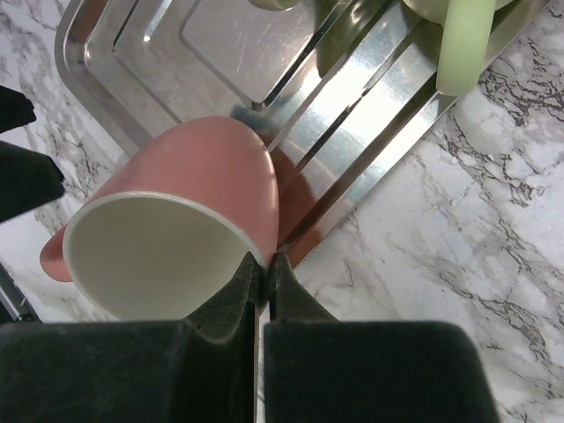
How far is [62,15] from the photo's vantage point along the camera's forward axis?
0.276m

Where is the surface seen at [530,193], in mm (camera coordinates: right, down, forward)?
(127, -11, 177)

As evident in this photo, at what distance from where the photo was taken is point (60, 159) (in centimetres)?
29.3

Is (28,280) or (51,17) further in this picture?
(28,280)

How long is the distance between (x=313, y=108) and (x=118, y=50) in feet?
0.532

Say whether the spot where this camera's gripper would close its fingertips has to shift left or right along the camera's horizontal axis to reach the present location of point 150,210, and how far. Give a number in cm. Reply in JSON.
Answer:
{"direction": "left", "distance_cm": 5.8}

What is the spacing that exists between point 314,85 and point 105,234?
0.144 metres

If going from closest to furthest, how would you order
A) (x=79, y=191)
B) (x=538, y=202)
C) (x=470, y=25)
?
(x=470, y=25), (x=538, y=202), (x=79, y=191)

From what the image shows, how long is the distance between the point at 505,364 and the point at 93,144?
32.2 cm

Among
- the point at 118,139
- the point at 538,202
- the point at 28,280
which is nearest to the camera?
the point at 538,202

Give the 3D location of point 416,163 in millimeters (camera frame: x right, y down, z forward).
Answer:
(74, -29, 195)

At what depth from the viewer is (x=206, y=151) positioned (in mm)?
141

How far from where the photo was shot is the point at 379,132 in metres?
0.198

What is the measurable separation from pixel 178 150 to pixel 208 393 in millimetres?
106

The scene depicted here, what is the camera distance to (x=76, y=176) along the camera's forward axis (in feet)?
0.946

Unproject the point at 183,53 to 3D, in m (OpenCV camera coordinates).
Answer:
(-0.071, -0.112, 0.240)

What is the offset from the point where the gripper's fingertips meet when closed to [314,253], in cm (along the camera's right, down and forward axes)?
(2.5, 0.6, 7.2)

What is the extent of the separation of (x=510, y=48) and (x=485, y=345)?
0.522 ft

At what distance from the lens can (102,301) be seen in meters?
0.146

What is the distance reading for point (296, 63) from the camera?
0.697ft

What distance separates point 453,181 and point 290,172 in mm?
95

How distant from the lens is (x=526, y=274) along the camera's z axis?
0.181 m

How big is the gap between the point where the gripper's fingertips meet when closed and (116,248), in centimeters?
6.8

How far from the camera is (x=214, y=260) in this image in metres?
0.186

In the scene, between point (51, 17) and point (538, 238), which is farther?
point (51, 17)

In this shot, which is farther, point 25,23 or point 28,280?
point 28,280

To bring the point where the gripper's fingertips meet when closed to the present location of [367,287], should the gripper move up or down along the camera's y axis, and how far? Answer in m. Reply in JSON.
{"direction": "down", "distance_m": 0.026}
